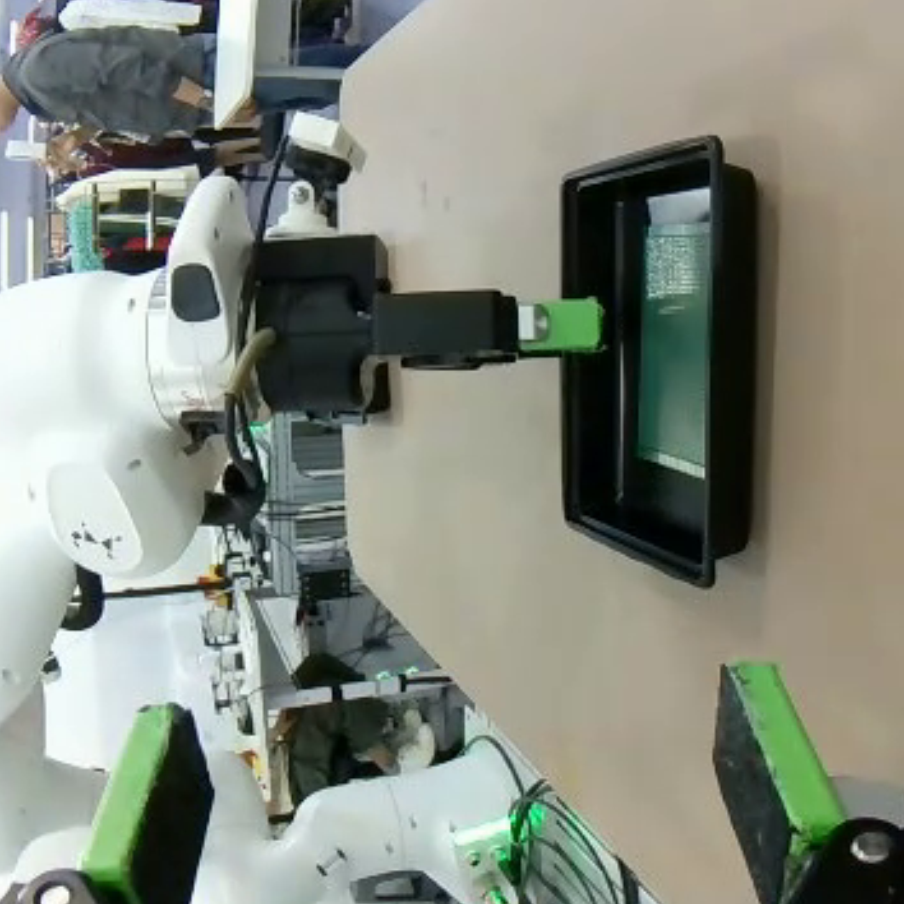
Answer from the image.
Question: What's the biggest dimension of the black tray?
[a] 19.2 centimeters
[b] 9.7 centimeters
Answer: a

